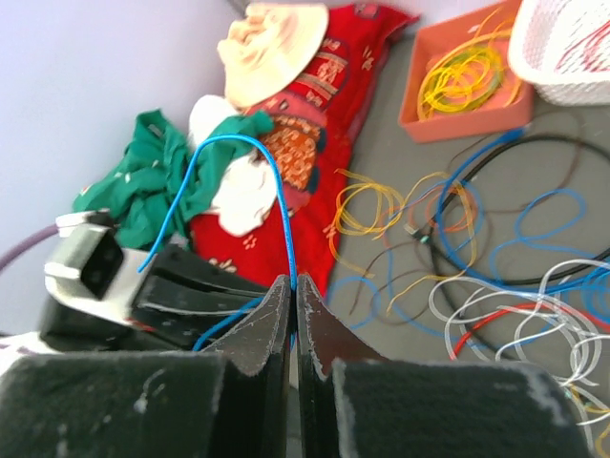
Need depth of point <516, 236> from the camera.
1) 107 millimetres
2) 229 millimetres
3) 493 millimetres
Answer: 3
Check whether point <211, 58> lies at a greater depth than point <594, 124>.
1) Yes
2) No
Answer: 1
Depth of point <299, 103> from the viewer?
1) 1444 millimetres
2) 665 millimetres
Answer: 2
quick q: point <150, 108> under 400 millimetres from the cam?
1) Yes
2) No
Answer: 2
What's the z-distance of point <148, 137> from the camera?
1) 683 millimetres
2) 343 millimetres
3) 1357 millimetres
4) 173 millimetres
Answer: 1
